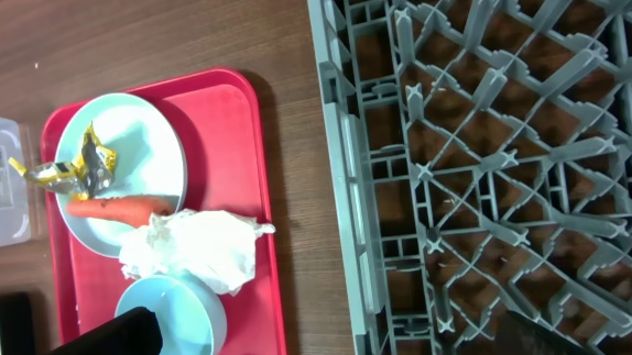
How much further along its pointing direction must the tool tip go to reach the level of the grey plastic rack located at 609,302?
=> 11.3 cm or so.
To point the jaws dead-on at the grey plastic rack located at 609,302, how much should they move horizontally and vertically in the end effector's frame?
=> Move 18.8 cm right and 9.0 cm down.
